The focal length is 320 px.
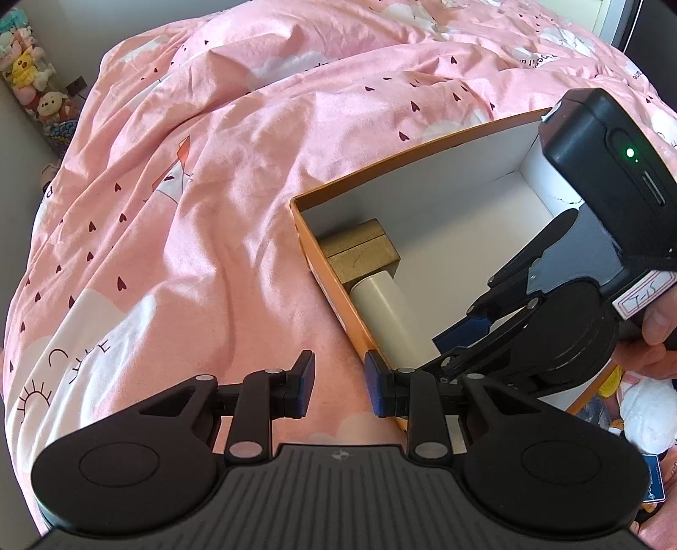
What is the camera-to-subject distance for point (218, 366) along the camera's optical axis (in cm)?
24.2

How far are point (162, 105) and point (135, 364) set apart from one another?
16.10 inches

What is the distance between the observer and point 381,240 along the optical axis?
0.834 ft

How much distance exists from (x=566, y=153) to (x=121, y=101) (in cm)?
72.6

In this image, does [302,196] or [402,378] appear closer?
[402,378]

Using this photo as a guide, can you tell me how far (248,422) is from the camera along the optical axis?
7.1 centimetres

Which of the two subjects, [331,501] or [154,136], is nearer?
[331,501]

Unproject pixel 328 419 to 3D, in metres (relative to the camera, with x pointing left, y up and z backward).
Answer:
(0.009, -0.111, -0.241)

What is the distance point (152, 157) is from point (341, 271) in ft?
1.07

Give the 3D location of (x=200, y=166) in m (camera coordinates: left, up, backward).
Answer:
(0.157, 0.132, -0.316)

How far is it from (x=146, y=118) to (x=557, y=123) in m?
0.52

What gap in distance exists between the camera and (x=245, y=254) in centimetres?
29.8

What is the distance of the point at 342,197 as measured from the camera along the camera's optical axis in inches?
8.96

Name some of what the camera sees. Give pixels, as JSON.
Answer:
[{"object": "pink bedspread", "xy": [190, 178]}, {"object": "window strip", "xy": [609, 16]}]

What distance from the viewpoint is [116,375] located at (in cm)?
19.1

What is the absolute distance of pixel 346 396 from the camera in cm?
25.0

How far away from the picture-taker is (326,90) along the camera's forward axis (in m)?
0.41

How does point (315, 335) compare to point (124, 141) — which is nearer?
point (315, 335)
